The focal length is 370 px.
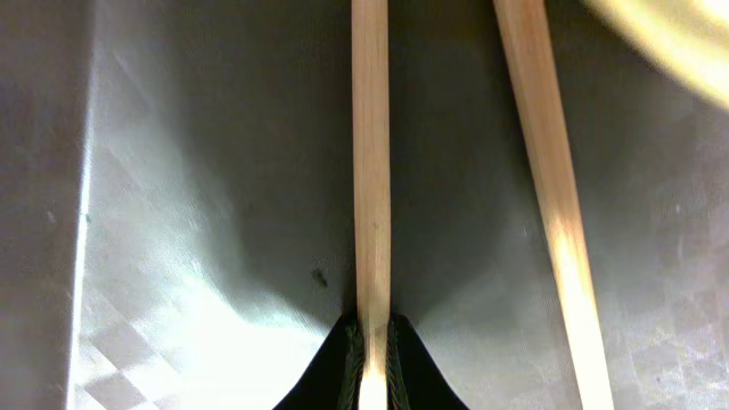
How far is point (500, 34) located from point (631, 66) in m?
0.027

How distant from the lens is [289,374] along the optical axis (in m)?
0.100

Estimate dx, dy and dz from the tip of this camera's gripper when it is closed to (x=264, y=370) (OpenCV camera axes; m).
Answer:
(-0.027, 0.011, 0.004)

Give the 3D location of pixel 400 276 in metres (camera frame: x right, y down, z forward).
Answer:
(0.008, 0.017, 0.088)

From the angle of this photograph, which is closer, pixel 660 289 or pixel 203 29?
pixel 203 29

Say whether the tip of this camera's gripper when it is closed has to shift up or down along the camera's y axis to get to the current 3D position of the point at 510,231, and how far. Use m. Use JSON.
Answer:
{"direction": "up", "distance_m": 0.028}

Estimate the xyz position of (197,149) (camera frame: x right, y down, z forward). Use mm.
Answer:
(-35, -11, 75)

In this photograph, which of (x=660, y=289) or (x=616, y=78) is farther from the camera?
(x=660, y=289)

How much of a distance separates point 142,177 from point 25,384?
0.071 metres

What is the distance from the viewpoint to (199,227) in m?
0.082

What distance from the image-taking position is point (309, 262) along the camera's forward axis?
8.7cm

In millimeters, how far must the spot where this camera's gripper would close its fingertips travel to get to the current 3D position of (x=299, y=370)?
21

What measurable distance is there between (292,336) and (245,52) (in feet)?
0.222

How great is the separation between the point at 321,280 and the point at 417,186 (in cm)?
3.2

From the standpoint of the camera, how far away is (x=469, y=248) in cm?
8.6

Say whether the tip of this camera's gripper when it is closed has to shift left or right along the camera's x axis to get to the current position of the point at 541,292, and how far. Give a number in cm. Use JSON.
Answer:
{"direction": "right", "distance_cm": 4.4}

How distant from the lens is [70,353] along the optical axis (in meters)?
0.094

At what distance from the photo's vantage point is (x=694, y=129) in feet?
0.257

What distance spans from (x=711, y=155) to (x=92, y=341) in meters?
0.153

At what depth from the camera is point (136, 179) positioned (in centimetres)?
7.7

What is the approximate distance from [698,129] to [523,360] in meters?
0.070

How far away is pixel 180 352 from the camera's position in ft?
0.313

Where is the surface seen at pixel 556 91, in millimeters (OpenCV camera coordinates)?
(37, -22, 72)

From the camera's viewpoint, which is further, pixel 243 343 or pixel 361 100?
pixel 243 343

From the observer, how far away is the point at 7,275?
8.4 centimetres
